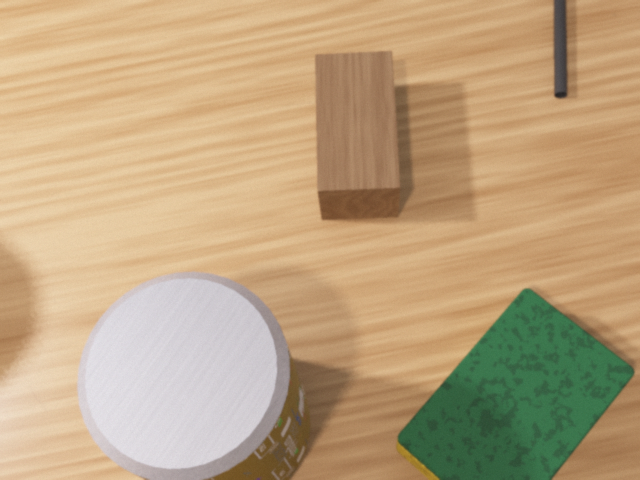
**Question:** The can at <193, 383> or pixel <357, 193>: which one is farther away from the camera?
**Answer:** Pixel <357, 193>.

**Question:** Pixel <517, 362> or pixel <611, 45>: which one is farther away from the camera?
**Answer:** Pixel <611, 45>.

**Question:** Tell me the distance between the camera and the sponge at <516, 399>. A rough figure will do.
**Answer:** 36 centimetres.

**Question:** does the camera sit more than 17 centimetres from the block at <356, 136>
**Answer:** Yes.

**Question:** What distance separates pixel <549, 459> from the camera? A rough figure will do.
**Answer:** 35 centimetres.

**Question:** Please report the distance between the lens and pixel <72, 416>. A rough figure will do.
**Answer:** 40 centimetres.

**Question:** How far away from the viewer does pixel <62, 396> sit? A rough figure will do.
**Answer:** 41 centimetres.

**Question:** If I'm looking through this camera, how far away is pixel <473, 399>? A rough figure will do.
**Answer:** 36 centimetres.

